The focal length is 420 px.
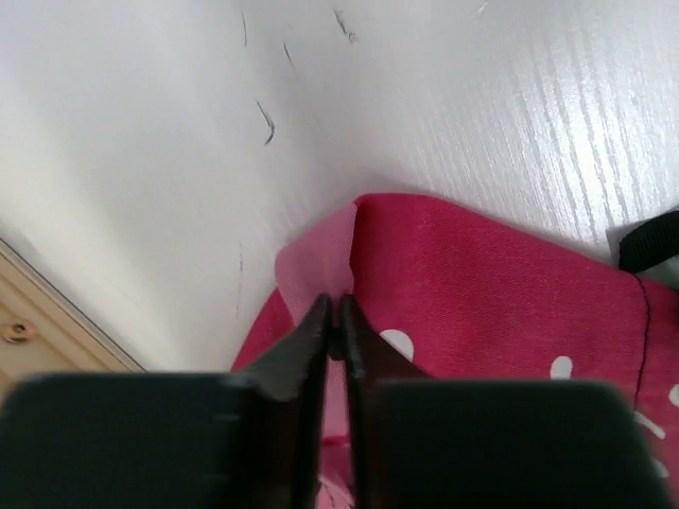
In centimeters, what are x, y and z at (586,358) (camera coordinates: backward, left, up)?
(-14.5, -8.6, -3.7)

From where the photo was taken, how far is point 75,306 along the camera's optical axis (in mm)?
203

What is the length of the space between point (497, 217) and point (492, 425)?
0.121 meters

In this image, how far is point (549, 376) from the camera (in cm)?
15.1

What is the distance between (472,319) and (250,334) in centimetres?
9.1

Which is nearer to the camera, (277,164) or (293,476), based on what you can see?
(293,476)

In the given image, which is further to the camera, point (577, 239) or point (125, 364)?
point (125, 364)

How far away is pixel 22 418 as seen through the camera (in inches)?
1.25

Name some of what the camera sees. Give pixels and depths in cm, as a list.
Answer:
- wooden strip (42,308): 19.1 cm
- black strap (649,242): 13.1 cm
- trousers (488,286): 14.6 cm

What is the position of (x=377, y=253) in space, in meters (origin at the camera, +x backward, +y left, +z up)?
(-0.150, -0.013, 0.000)

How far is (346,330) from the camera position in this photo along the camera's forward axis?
0.110 m

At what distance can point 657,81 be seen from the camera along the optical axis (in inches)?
4.61

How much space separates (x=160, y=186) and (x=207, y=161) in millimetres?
25

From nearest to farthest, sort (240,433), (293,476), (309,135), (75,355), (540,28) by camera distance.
(240,433) → (293,476) → (540,28) → (309,135) → (75,355)

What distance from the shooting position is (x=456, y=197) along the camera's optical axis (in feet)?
0.466

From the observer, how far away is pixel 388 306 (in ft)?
0.512

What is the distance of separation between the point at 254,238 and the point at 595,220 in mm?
122

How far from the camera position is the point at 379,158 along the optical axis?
143 mm
